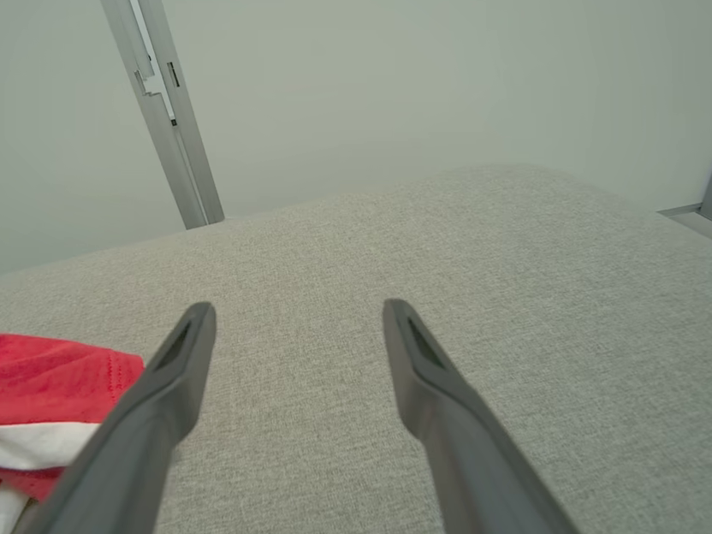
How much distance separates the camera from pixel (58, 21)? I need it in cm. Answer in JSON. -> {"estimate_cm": 52.0}
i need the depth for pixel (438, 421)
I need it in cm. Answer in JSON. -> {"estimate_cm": 7.8}
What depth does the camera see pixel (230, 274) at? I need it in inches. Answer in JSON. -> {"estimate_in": 12.9}
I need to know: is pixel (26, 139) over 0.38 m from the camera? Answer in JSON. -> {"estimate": true}
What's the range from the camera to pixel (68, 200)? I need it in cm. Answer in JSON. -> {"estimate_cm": 63.5}
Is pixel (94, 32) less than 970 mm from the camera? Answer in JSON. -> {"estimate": true}
